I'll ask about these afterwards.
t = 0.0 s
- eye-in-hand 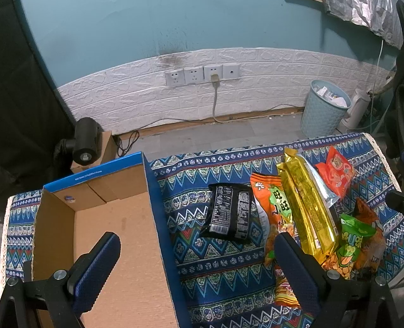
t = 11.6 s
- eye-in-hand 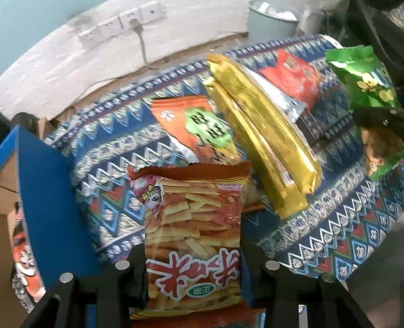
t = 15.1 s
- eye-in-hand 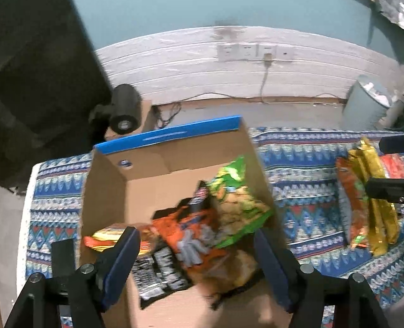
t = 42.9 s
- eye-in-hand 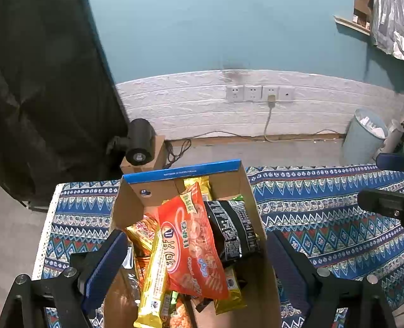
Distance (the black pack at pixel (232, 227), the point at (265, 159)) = 82.7 cm
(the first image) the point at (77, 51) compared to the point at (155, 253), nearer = The point at (155, 253)
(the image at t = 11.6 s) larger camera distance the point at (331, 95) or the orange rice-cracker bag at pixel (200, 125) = The point at (331, 95)
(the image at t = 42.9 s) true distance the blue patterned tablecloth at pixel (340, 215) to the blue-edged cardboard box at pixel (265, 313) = 29.1 cm
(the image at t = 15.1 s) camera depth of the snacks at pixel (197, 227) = 22.3 cm
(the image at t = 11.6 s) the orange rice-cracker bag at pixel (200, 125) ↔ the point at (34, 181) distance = 20.4 cm
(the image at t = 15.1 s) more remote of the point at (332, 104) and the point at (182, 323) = The point at (332, 104)
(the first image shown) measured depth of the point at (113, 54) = 65.7 cm
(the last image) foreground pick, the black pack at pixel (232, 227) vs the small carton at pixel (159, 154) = The black pack
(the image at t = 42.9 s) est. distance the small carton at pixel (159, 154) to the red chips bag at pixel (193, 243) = 74.5 cm
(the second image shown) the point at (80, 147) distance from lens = 25.6 cm
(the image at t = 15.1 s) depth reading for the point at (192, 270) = 20.7 cm
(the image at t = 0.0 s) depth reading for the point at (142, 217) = 36.1 cm
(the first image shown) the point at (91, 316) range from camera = 23.2 cm
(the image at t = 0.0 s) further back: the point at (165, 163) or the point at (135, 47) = The point at (135, 47)
